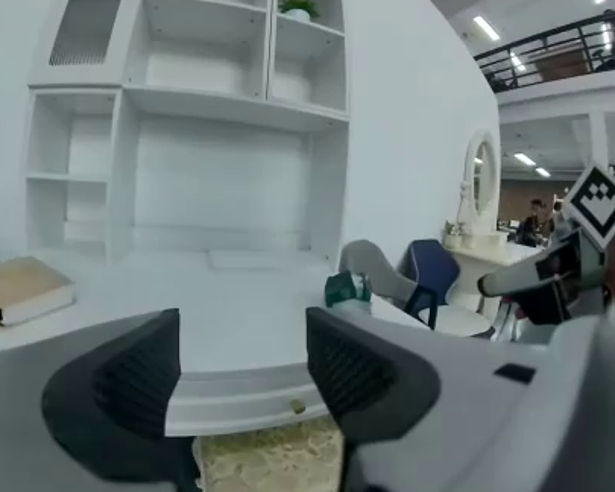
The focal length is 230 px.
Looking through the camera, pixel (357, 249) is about 1.139 m away.
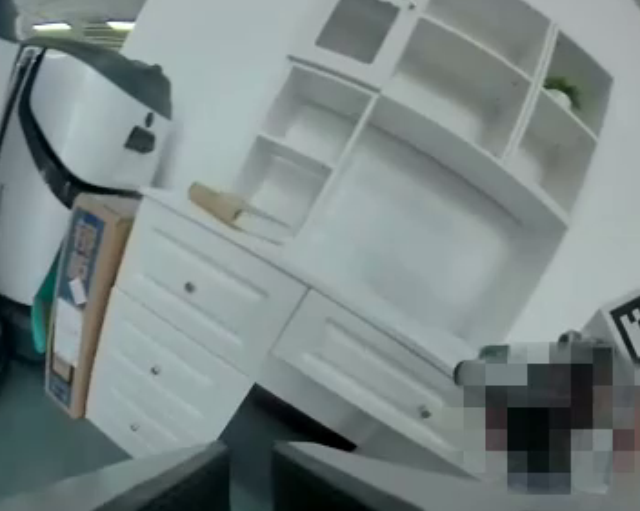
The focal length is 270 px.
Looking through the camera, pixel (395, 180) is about 1.068 m away.
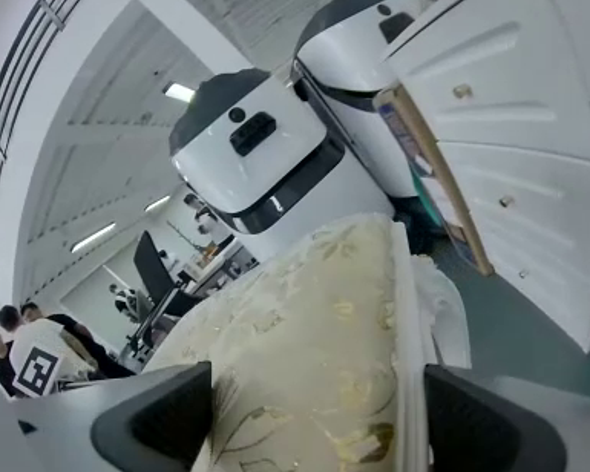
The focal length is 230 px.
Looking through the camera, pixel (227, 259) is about 1.925 m away.
